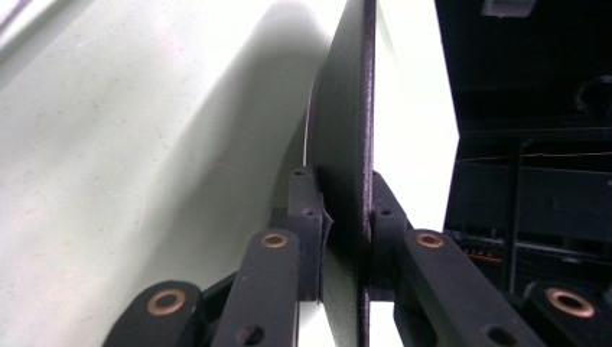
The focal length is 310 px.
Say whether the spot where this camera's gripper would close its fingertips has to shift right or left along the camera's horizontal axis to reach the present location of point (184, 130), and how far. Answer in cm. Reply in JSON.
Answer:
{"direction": "left", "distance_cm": 6.0}

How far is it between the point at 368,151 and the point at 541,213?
1650 millimetres

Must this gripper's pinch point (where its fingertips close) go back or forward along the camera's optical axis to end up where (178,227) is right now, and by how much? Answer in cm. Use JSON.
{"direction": "forward", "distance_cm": 1.8}

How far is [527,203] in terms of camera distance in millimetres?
1394

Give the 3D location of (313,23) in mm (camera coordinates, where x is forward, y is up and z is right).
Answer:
(204, 97, 5)

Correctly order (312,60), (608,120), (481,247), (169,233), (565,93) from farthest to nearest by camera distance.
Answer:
(481,247) → (565,93) → (608,120) → (312,60) → (169,233)

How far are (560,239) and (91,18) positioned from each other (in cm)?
188.5

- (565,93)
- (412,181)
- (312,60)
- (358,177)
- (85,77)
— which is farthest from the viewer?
(565,93)

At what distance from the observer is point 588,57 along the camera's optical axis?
119.7 centimetres

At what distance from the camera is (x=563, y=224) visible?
4.348ft

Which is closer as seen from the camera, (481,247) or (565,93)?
(565,93)

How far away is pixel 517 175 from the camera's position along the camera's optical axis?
1373 millimetres

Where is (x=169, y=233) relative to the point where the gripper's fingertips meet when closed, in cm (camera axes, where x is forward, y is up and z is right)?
(1.5, -1.8, -6.4)

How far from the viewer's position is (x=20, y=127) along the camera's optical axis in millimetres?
89

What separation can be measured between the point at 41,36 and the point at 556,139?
1.68 meters

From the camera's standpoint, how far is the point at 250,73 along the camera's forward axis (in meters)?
0.16

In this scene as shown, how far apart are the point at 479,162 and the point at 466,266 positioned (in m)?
1.63

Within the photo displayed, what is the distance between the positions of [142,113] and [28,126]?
34mm

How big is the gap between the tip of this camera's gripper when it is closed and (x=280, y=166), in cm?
7.5

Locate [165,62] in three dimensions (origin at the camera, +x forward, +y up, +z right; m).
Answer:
(0.123, 0.043, -0.055)

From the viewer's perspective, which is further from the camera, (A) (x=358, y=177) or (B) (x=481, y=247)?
(B) (x=481, y=247)

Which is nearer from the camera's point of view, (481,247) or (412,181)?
(412,181)

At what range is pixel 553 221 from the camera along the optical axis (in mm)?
1342

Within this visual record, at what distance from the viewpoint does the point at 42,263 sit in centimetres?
9.4

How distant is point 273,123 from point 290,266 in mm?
123

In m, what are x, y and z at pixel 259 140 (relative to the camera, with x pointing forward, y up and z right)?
(0.167, 0.017, -0.025)

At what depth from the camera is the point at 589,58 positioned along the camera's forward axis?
1.20 metres
